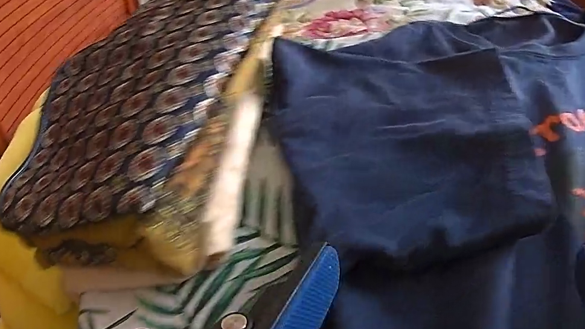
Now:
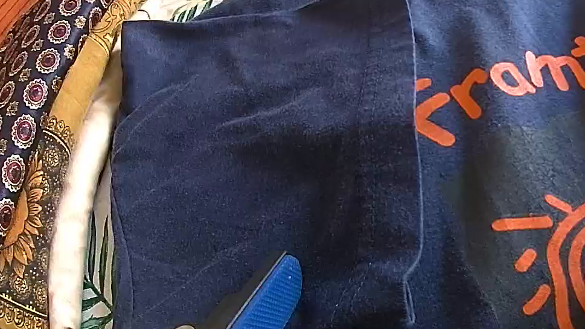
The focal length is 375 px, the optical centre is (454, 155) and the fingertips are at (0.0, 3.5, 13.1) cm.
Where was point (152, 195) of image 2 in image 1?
[329, 161]
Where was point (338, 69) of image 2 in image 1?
[467, 105]
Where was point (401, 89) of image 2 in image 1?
[515, 120]
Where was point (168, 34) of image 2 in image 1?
[312, 57]
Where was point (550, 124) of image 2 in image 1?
out of view
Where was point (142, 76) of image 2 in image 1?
[298, 82]
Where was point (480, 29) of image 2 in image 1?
[549, 92]
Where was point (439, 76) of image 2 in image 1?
[529, 117]
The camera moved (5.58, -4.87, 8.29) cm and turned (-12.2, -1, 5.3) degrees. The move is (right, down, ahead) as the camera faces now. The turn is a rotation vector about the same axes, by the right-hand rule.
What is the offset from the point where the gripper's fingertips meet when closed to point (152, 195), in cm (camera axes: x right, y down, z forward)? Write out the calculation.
In image 1: (329, 161)
Lens distortion: too large to triangulate
Depth by eye ≈ 11.3 cm
Right of the camera ≈ -12.2 cm
Down from the camera ≈ 1.6 cm
Offset = (right, down, depth) − fingertips = (-12.2, 1.6, 11.3) − (0.0, 3.5, 13.1) = (-12.2, -1.9, -1.8) cm
Is that point where the fingertips would close? no
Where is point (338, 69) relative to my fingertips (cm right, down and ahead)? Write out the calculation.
In image 1: (467, 105)
Lens distortion: small
Without the rotation = (467, 105) rotated by (12.2, 1, -5.3) degrees = (466, 19)
Disparity in x = 466 − 338 = 128 px
Pixels from centre = 466 − 454 = 12 px
Depth = (focal length × move right − pixels from centre × move ahead) ÷ disparity = (375 × 5.58 − 12 × 8.29) ÷ 128 = (2092.5 − 99.48) ÷ 128 = 1993.02 ÷ 128 = 15.6 cm
Right of the camera ≈ -5.1 cm
Down from the camera ≈ -3.7 cm
Offset = (right, down, depth) − fingertips = (-5.1, -3.7, 15.6) − (0.0, 3.5, 13.1) = (-5.1, -7.2, 2.5) cm
Is that point where the fingertips would close? no
